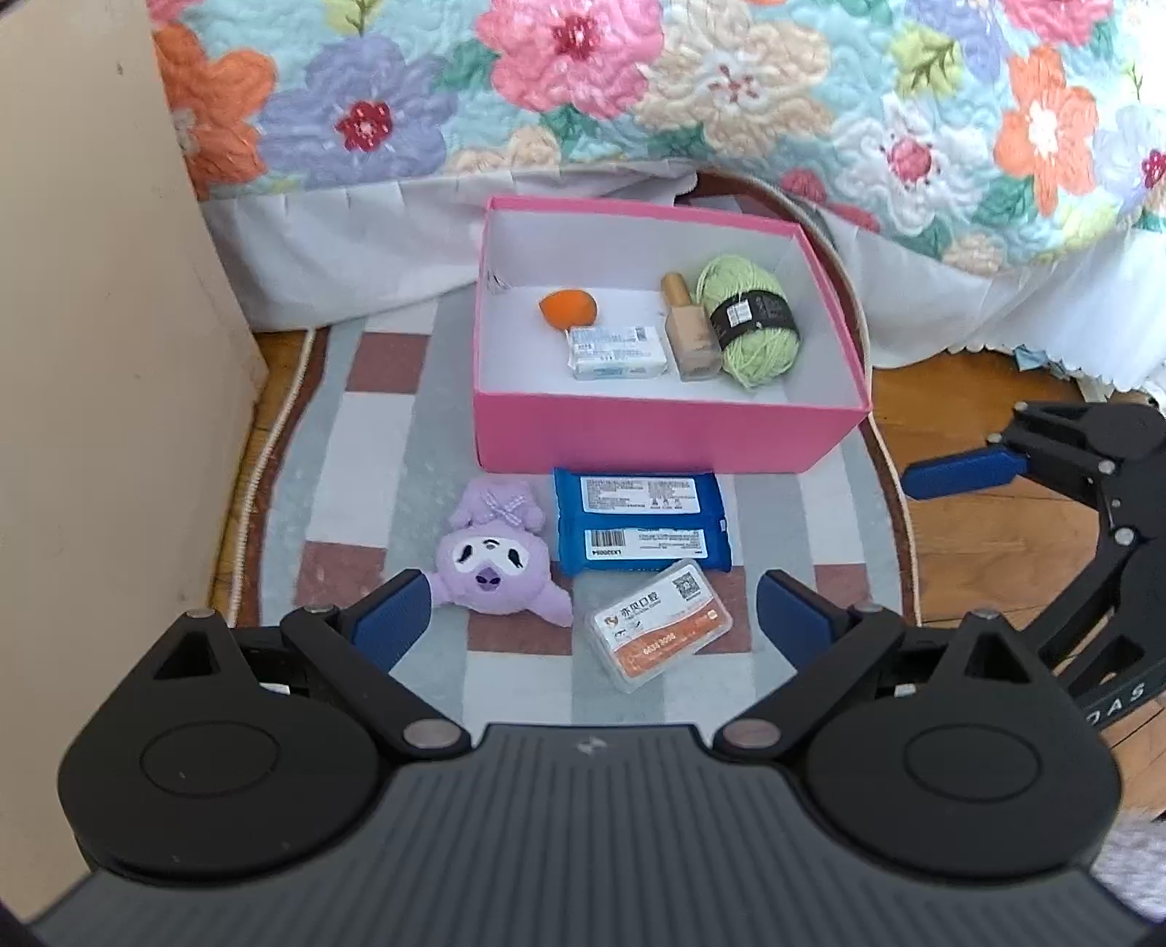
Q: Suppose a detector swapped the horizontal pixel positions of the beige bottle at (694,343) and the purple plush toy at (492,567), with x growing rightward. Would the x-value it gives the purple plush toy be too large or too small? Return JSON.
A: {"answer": "too large"}
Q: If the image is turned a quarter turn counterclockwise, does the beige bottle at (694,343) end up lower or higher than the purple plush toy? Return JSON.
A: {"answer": "higher"}
